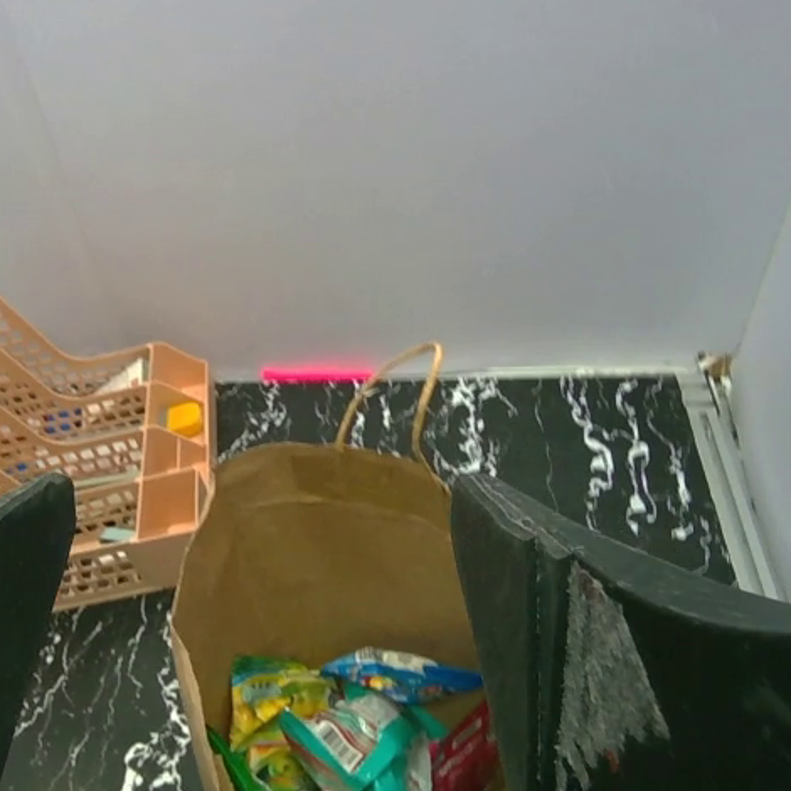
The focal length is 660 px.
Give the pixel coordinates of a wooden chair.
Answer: not in this picture
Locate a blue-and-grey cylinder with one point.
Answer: blue-and-grey cylinder not found
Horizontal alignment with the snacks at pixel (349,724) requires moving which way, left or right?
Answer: right
